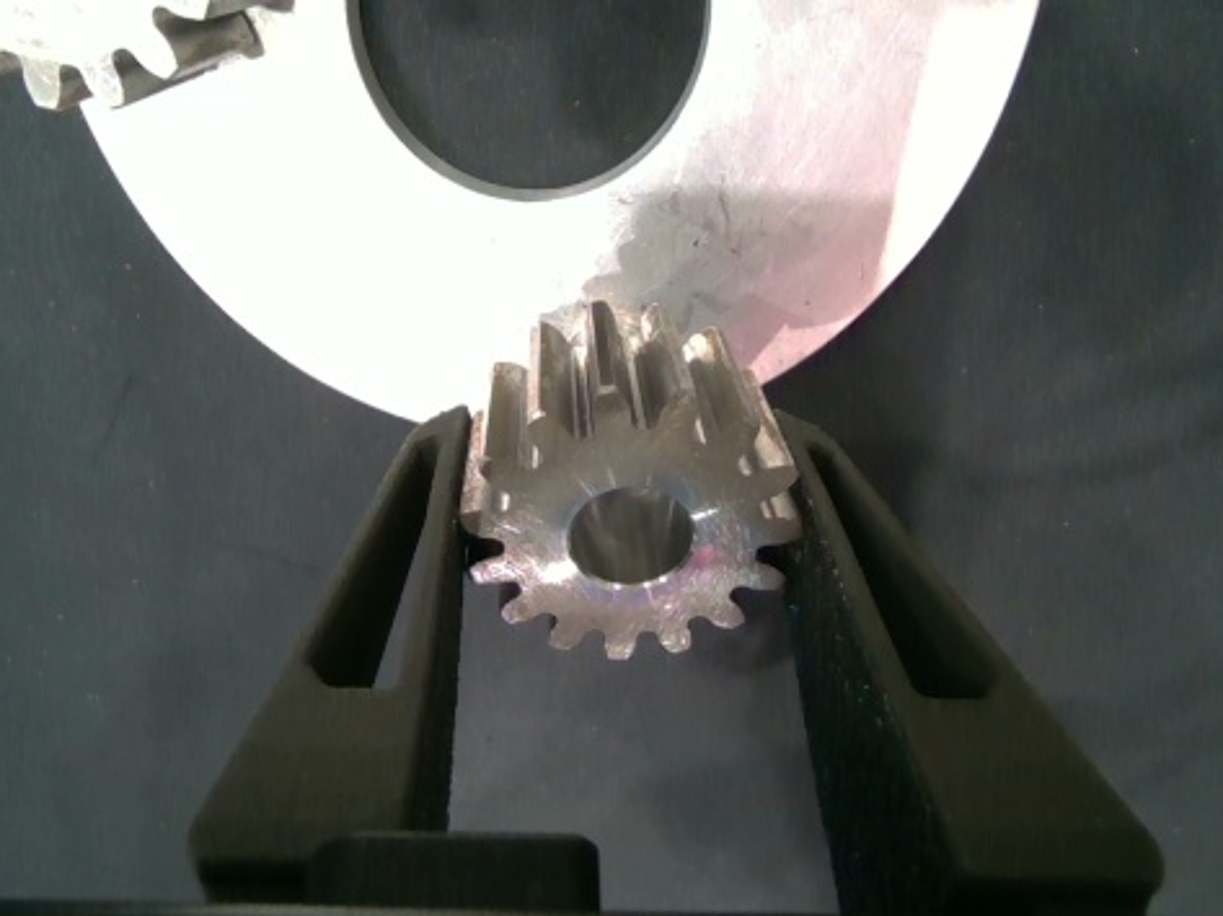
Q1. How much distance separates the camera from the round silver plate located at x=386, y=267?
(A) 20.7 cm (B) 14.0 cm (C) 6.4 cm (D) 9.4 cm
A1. (B) 14.0 cm

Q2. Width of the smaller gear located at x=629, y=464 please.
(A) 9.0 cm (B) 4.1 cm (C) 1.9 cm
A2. (B) 4.1 cm

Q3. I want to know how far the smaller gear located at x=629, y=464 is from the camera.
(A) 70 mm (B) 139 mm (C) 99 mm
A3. (C) 99 mm

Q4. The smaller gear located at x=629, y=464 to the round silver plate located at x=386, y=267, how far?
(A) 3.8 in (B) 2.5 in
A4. (B) 2.5 in

